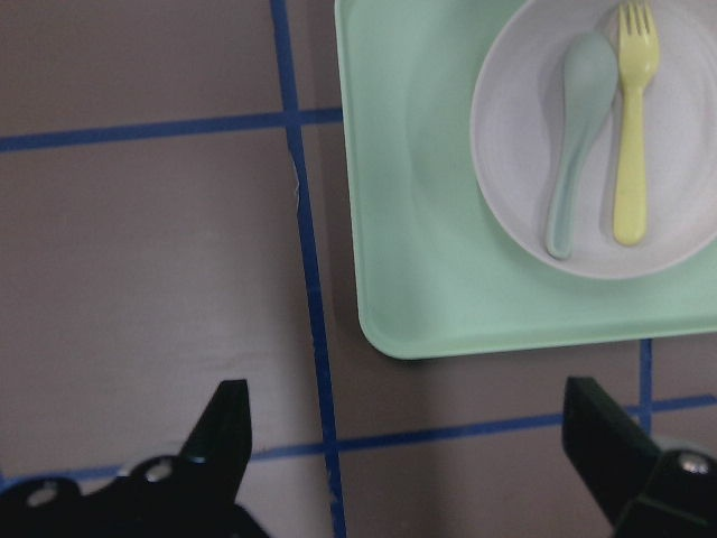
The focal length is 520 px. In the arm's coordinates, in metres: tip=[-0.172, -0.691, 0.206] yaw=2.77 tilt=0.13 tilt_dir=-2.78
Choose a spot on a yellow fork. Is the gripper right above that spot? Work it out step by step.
Yellow fork: pixel (639, 45)
Where the gripper would land: (364, 289)
Error right in the picture ≈ 0.173 m
Error up in the picture ≈ 0.153 m
Picture right, in the arm's axes = (cos(yaw), sin(yaw)) = (cos(2.77), sin(2.77)) = (-0.932, 0.363)
Picture up, in the arm's axes = (-sin(yaw), cos(yaw)) = (-0.363, -0.932)
Move = error right × picture right + error up × picture up = 0.173 × (-0.932, 0.363) + 0.153 × (-0.363, -0.932) = (-0.217, -0.080) m
Target = tip + move = (-0.172, -0.691) + (-0.217, -0.080) = (-0.389, -0.771) m
Distance to move = √((-0.217)² + (-0.080)²) = 0.231 m
Lined up (within 0.02 m)? 0.231 ≥ 0.02, so no
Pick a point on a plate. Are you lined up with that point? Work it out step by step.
Plate: pixel (517, 112)
Where the gripper would land: (364, 289)
Error right in the picture ≈ 0.101 m
Error up in the picture ≈ 0.115 m
Picture right, in the arm's axes = (cos(yaw), sin(yaw)) = (cos(2.77), sin(2.77)) = (-0.932, 0.363)
Picture up, in the arm's axes = (-sin(yaw), cos(yaw)) = (-0.363, -0.932)
Move = error right × picture right + error up × picture up = 0.101 × (-0.932, 0.363) + 0.115 × (-0.363, -0.932) = (-0.136, -0.071) m
Target = tip + move = (-0.172, -0.691) + (-0.136, -0.071) = (-0.308, -0.762) m
Distance to move = √((-0.136)² + (-0.071)²) = 0.153 m
Lined up (within 0.02 m)? 0.153 ≥ 0.02, so no
